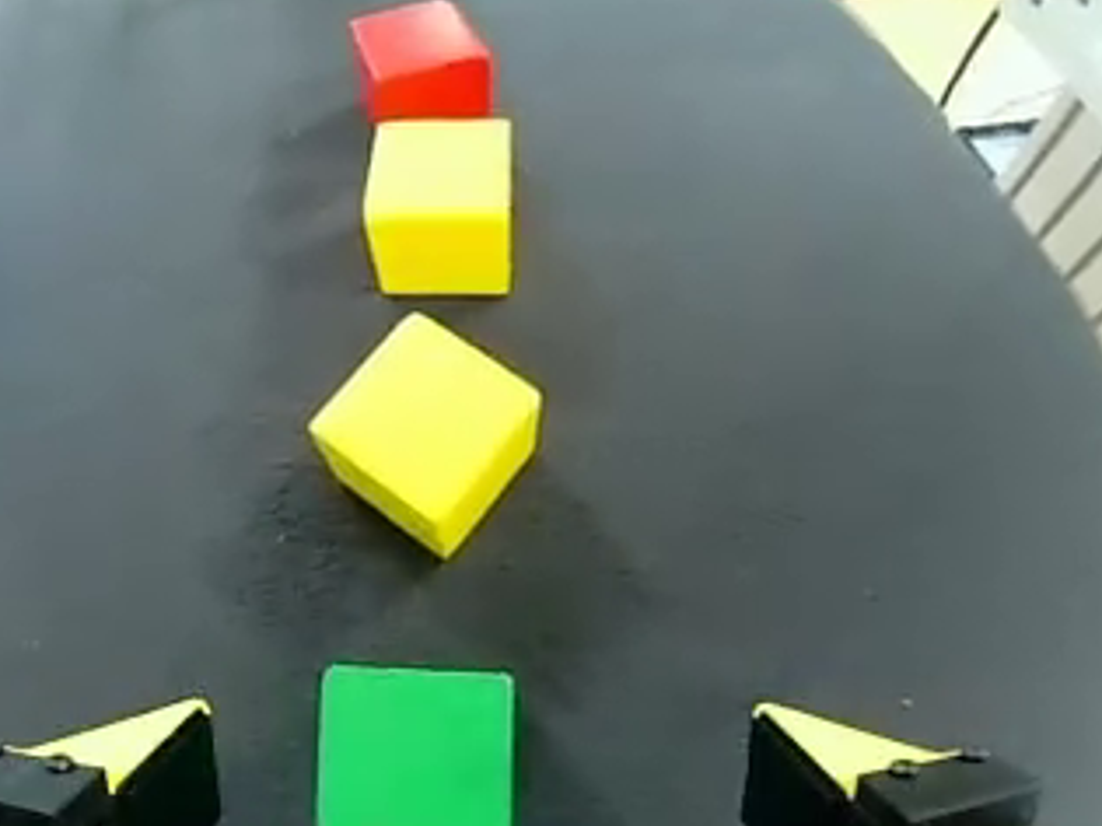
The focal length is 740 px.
**Does the yellow cube located at x=439, y=176 measure wider than 6 cm across?
A) No
B) Yes**
A) No

**Which sits closer to the camera, the yellow cube located at x=439, y=176 or the green cube located at x=418, y=743, in this frame?
A) the green cube
B) the yellow cube**
A) the green cube

**What is the direct line distance between the green cube located at x=418, y=743 and the yellow cube located at x=439, y=176?
A) 18.3 cm
B) 49.1 cm
C) 30.0 cm
D) 11.1 cm**
D) 11.1 cm

